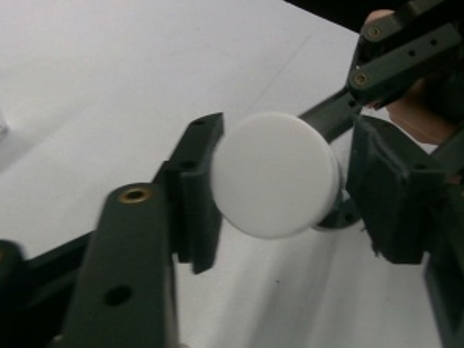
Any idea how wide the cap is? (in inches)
about 1.3 inches
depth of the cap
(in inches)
about 3.5 inches
